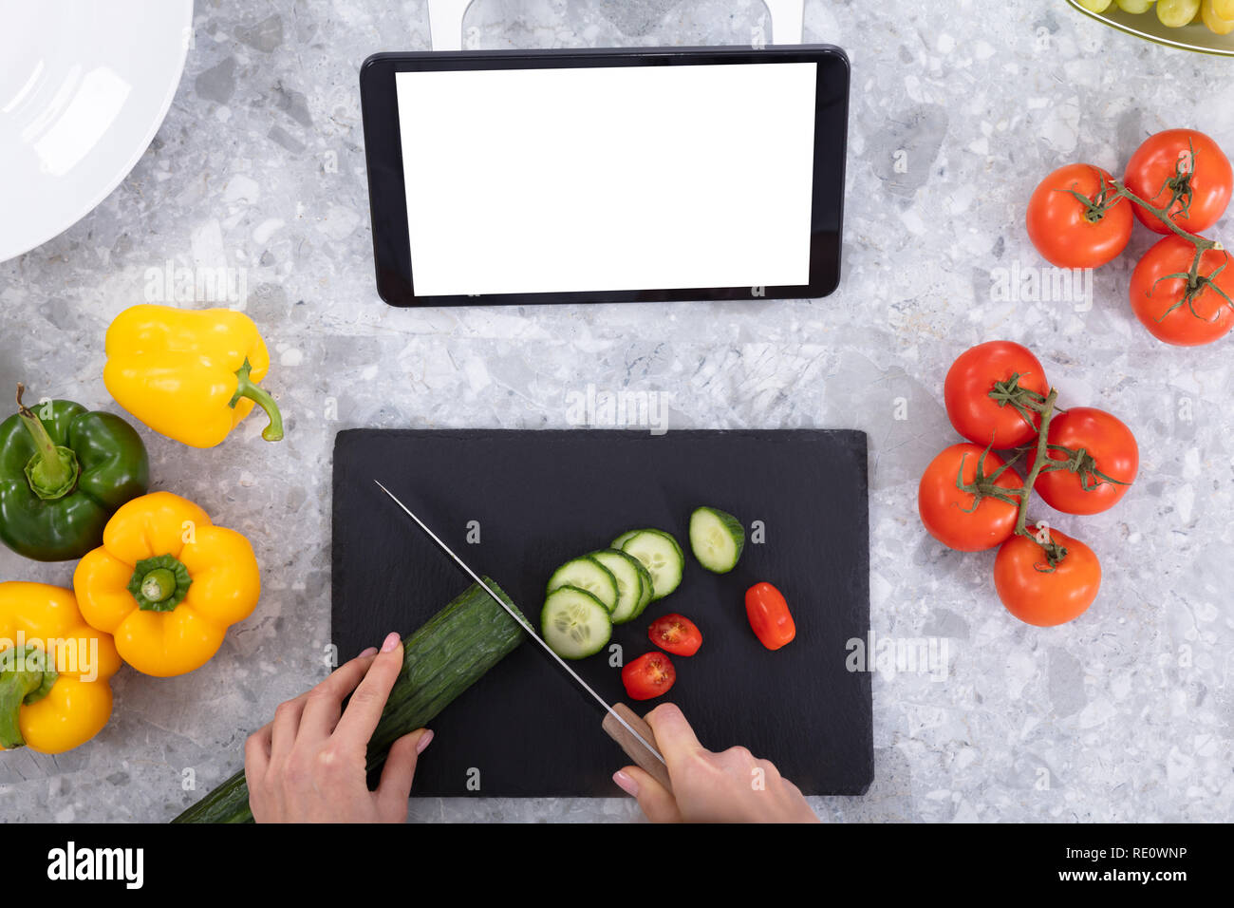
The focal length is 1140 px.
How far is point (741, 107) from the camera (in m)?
0.624
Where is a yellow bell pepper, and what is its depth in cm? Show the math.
Position in the image: (167, 583)
Edges: (78, 563), (255, 605)
Size in pixels = √((255 − 78)² + (605 − 563)²) = 182 px
Actual size ≈ 9.6 cm
Depth = focal length × actual size ÷ size in pixels = 1140 × 9.6 ÷ 182 = 60.1 cm
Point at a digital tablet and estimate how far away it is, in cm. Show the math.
Position in the image: (605, 175)
Edges: (371, 178), (842, 171)
Size in pixels = √((842 − 371)² + (178 − 171)²) = 471 px
Actual size ≈ 26.0 cm
Depth = focal length × actual size ÷ size in pixels = 1140 × 26.0 ÷ 471 = 62.9 cm
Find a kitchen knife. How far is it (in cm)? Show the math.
Position in the image: (613, 714)
Edges: (374, 480), (670, 791)
Size in pixels = √((670 − 374)² + (791 − 480)²) = 429 px
Actual size ≈ 22.3 cm
Depth = focal length × actual size ÷ size in pixels = 1140 × 22.3 ÷ 429 = 59.3 cm
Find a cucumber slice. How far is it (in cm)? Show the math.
Position in the image: (575, 623)
Edges: (548, 595), (600, 650)
Size in pixels = √((600 − 548)² + (650 − 595)²) = 76 px
Actual size ≈ 4.1 cm
Depth = focal length × actual size ÷ size in pixels = 1140 × 4.1 ÷ 76 = 61.5 cm
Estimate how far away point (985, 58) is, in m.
0.656
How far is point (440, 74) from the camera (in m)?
0.622
